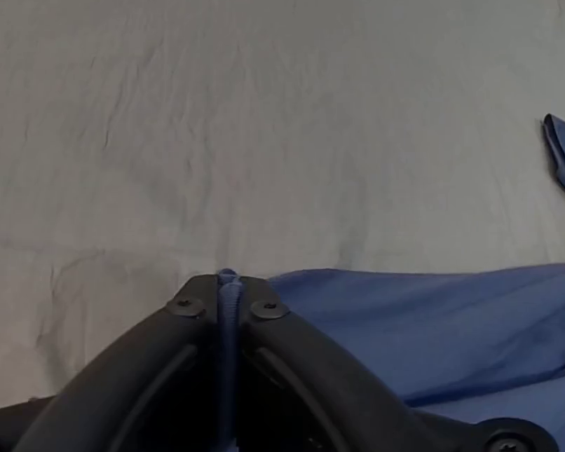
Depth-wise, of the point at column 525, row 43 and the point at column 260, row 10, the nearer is the point at column 260, row 10.
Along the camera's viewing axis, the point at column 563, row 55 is 14.9 inches out.
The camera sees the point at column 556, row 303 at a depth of 7.9 inches.
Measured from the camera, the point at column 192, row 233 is 6.8 inches away.
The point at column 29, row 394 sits 4.9 inches from the camera.
